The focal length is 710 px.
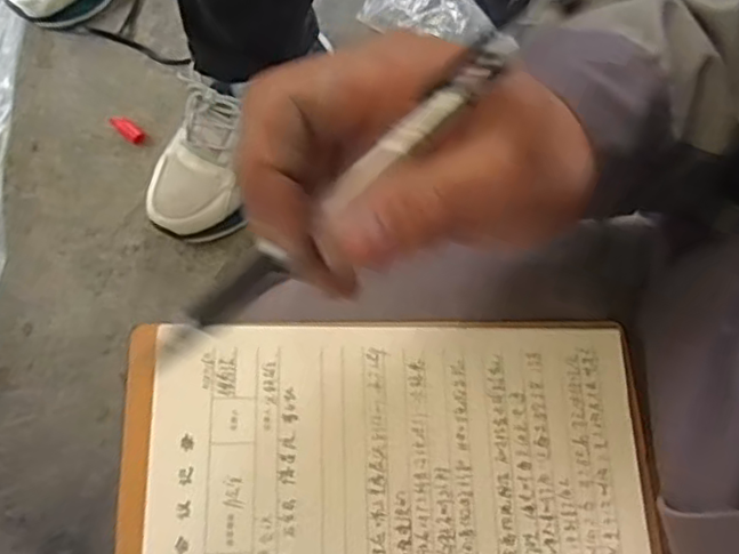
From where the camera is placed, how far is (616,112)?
23.7cm

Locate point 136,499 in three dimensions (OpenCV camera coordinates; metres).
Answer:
(-0.094, 0.090, 0.292)

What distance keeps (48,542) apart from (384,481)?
51.0cm

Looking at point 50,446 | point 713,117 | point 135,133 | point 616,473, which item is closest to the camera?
point 713,117

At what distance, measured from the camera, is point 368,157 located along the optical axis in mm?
198

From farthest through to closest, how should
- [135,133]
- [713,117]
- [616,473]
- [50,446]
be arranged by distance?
[135,133] > [50,446] > [616,473] > [713,117]

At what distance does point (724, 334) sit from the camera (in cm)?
30.7

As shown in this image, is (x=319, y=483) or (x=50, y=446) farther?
(x=50, y=446)

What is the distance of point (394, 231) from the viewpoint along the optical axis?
17.9 cm

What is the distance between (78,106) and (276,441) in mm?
620

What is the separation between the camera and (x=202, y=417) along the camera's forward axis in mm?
294

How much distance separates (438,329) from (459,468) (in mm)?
61

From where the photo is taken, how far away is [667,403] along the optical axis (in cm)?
30.9

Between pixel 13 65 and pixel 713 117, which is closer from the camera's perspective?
pixel 713 117

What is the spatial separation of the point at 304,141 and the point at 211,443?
15.4cm

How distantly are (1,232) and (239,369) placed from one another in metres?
0.54

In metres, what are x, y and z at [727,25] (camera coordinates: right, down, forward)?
(0.136, -0.096, 0.267)

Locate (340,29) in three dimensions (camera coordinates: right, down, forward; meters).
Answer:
(-0.032, -0.279, 0.800)

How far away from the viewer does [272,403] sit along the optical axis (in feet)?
0.99

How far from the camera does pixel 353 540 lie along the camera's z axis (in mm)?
287

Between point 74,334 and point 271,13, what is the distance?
375 mm

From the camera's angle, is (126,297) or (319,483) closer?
(319,483)

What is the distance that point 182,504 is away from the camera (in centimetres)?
28.2
